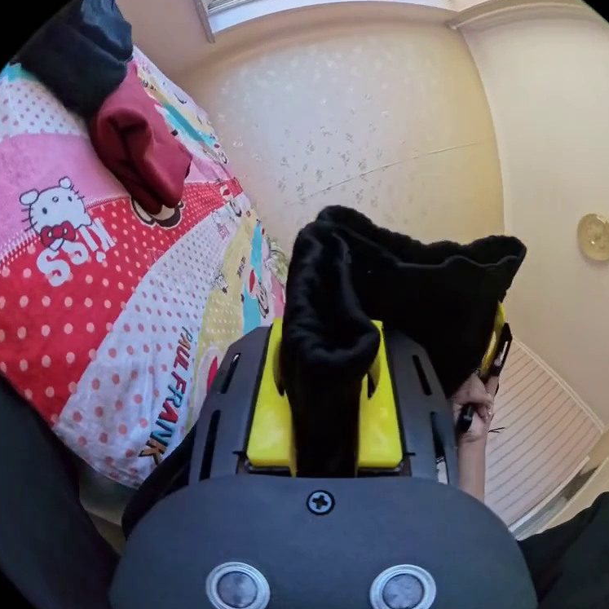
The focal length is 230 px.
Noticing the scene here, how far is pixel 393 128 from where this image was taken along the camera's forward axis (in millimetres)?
1442

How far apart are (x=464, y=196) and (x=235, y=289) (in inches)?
89.62

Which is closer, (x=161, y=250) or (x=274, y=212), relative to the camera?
(x=161, y=250)

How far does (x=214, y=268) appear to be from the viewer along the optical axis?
1.713ft

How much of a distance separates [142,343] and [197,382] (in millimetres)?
92

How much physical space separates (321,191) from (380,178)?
0.50 m

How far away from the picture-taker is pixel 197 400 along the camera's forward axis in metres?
0.25

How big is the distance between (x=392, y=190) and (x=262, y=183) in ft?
3.43

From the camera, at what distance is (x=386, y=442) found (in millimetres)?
60

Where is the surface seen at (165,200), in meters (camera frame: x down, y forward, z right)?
(-0.186, 0.350, -0.251)

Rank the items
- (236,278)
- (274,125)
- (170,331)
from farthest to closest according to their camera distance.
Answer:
1. (274,125)
2. (236,278)
3. (170,331)

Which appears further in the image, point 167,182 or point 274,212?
point 274,212

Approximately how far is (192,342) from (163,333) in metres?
0.06

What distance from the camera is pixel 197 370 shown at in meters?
0.29

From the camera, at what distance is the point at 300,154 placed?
1525 millimetres

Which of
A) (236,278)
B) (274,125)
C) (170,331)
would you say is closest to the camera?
(170,331)

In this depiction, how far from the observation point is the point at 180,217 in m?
0.46

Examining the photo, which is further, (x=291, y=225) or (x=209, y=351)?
(x=291, y=225)

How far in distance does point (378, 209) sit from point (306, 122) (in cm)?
90.6

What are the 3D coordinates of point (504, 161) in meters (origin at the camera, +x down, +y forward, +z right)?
(-1.515, 1.478, 1.923)

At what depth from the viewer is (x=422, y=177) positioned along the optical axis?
1659 mm

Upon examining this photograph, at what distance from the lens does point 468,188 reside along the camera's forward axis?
1701 millimetres

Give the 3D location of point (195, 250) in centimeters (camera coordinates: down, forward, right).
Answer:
(-11.6, 46.1, -23.4)
